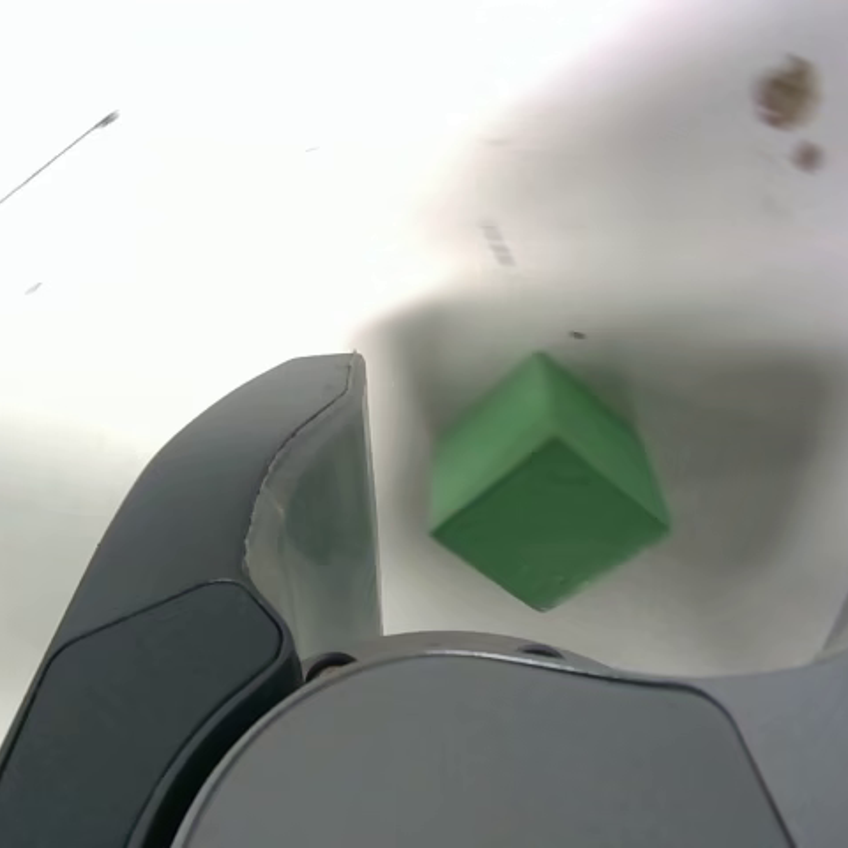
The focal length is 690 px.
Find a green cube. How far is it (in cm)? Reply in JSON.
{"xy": [545, 499], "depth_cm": 15.5}
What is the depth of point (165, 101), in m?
0.156
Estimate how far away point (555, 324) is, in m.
0.174
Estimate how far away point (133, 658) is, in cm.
6.8
